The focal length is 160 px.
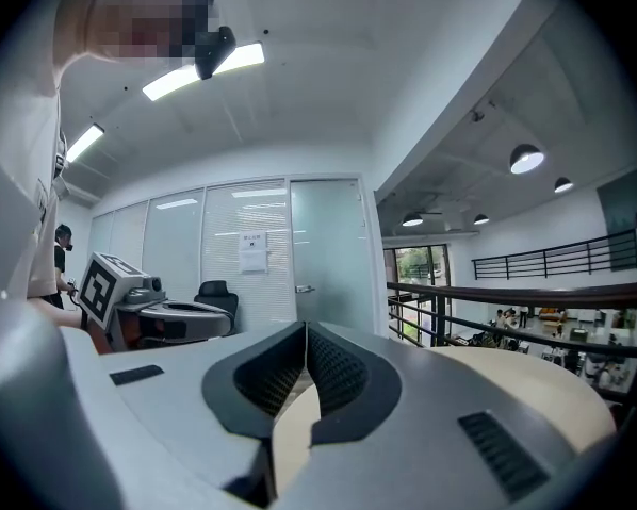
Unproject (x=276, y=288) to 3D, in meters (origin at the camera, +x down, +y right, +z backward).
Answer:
(0.376, -0.473, -1.767)

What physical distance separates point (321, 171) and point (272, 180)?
0.64 metres

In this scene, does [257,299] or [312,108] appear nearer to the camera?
[257,299]

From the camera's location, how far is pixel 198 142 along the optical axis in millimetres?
1874

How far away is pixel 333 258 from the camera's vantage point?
73.12 inches

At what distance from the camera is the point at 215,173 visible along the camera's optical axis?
1.85 meters

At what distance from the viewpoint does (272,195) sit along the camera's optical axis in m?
1.86

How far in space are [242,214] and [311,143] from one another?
1370 millimetres

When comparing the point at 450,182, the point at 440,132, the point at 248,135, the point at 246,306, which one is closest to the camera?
the point at 440,132

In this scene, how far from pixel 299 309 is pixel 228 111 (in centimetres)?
246.9

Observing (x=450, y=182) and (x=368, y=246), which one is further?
(x=450, y=182)

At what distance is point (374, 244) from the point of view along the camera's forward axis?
1832 mm

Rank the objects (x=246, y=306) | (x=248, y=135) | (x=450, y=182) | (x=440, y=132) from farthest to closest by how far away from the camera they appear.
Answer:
(x=450, y=182) → (x=248, y=135) → (x=246, y=306) → (x=440, y=132)

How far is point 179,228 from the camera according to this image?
5.713 ft

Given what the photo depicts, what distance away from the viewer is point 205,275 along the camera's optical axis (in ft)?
5.63

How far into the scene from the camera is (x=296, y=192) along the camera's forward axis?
6.234ft

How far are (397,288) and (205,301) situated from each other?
219.4 cm

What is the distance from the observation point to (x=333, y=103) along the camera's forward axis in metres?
1.87

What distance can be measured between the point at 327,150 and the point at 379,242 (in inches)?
55.58

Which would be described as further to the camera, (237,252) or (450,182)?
(450,182)

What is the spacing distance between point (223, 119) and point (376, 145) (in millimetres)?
2394

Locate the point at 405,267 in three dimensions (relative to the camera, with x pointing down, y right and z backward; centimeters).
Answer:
(49.0, 320.8, -559.2)

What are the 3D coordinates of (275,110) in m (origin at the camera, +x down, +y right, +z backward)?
(-2.220, -0.640, -1.890)
